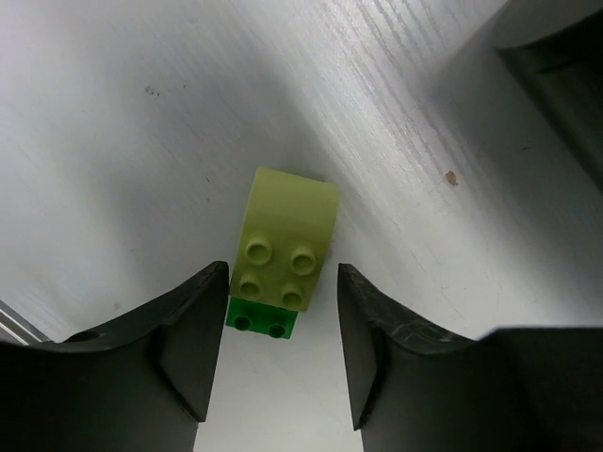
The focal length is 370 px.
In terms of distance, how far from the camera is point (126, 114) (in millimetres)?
143

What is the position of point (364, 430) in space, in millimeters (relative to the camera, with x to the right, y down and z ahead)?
(17, 49, 90)

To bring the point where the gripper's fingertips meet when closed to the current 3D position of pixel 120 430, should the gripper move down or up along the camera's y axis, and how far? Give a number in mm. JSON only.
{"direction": "down", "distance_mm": 19}

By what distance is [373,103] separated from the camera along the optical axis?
0.452ft

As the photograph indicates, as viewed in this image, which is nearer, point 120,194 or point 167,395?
point 167,395

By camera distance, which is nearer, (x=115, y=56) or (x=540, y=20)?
(x=540, y=20)

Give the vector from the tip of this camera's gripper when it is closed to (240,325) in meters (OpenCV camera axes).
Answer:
(-0.019, 0.027, 0.019)

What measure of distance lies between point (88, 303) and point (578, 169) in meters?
0.227

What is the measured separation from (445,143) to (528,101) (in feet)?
0.106

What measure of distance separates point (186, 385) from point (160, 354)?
0.074 feet

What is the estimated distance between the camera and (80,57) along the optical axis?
13.5 centimetres

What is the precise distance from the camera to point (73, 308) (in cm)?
18.4

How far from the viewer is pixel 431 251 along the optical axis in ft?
0.537

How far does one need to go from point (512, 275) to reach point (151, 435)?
0.524 feet

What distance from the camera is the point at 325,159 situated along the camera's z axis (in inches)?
5.82

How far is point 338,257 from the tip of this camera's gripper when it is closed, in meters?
0.031

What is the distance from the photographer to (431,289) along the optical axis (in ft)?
0.565

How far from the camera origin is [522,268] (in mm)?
166

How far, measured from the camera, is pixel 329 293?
0.175m

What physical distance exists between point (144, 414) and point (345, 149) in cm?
11.2

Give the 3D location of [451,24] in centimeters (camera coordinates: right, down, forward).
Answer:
(5.4, -7.1, 12.6)

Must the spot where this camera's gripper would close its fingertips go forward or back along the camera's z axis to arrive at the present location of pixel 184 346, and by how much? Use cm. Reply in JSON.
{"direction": "back", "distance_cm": 5.7}

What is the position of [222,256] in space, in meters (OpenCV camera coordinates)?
(-0.033, 0.012, 0.168)

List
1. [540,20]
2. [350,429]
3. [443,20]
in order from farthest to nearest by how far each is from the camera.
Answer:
[350,429]
[443,20]
[540,20]

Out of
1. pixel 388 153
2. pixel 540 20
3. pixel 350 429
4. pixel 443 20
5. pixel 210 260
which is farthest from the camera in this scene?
pixel 350 429

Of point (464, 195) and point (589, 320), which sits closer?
point (464, 195)

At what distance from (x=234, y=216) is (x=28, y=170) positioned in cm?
8.8
